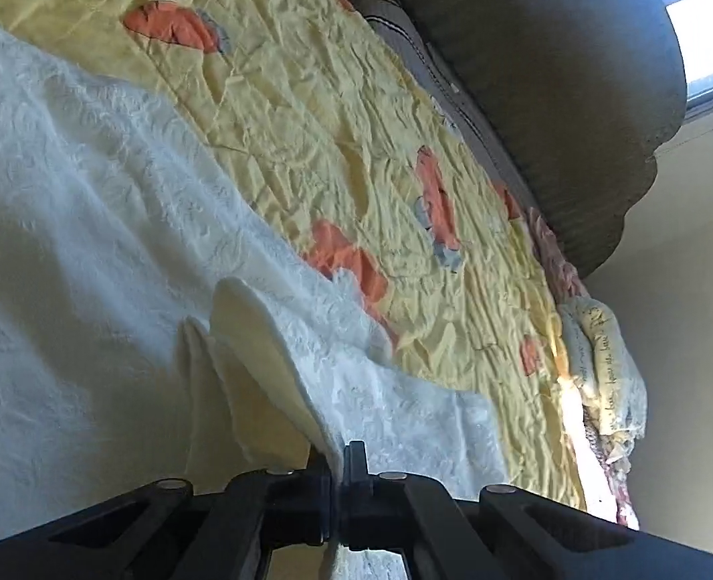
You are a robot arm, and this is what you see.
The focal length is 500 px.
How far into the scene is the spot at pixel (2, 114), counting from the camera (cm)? I'd estimate 12.2 centimetres.
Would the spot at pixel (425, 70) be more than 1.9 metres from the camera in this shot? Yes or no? No
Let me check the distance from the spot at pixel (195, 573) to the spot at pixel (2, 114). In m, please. 0.147 metres or so.
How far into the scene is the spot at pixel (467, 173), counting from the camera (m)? Around 0.770 metres.
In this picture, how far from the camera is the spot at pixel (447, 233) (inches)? I'd estimate 20.9 inches.
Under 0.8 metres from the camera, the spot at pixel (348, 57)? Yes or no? Yes
